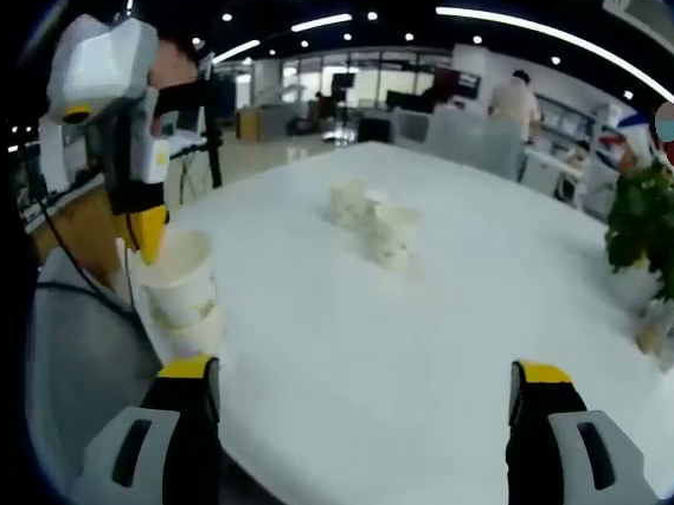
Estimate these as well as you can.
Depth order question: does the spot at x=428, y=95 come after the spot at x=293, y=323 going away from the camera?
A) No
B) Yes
B
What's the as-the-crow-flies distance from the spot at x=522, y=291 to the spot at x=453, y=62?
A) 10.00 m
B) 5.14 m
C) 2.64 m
B
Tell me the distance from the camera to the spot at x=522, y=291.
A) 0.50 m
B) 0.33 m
B
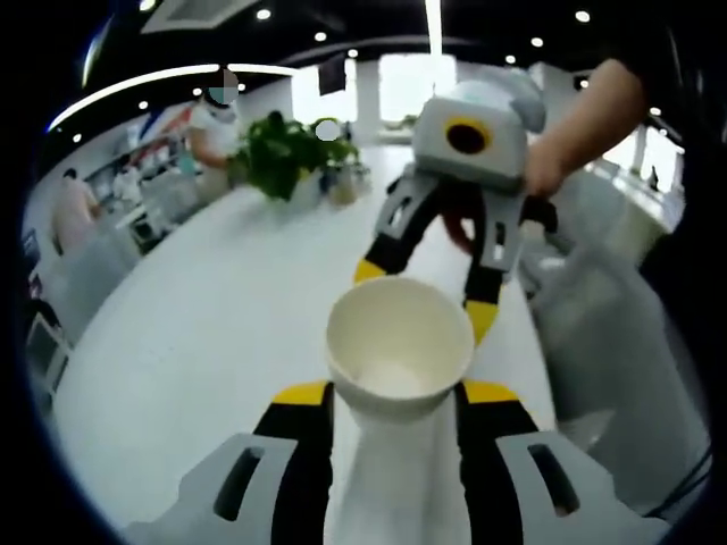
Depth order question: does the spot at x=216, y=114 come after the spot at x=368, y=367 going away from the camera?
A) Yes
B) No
A
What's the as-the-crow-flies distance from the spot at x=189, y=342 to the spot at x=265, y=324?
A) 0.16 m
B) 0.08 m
A
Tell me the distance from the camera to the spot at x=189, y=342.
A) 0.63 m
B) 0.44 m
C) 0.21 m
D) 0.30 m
D
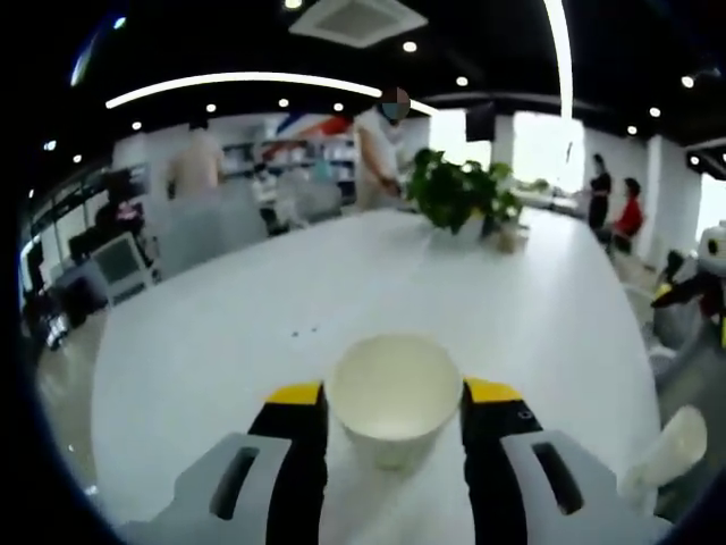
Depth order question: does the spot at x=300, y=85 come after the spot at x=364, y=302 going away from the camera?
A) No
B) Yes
B
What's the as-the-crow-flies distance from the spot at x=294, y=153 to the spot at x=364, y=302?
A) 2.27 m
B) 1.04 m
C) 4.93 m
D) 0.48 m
C
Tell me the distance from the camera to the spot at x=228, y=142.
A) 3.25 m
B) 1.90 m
A
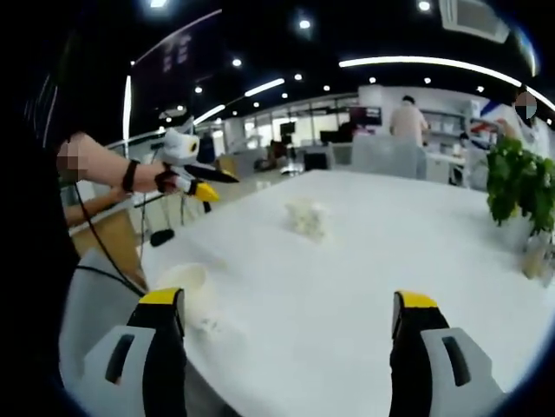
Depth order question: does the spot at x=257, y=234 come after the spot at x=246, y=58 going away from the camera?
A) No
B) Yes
A
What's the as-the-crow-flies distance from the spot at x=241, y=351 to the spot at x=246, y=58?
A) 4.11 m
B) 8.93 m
A
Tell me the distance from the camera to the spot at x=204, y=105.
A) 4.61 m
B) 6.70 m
A
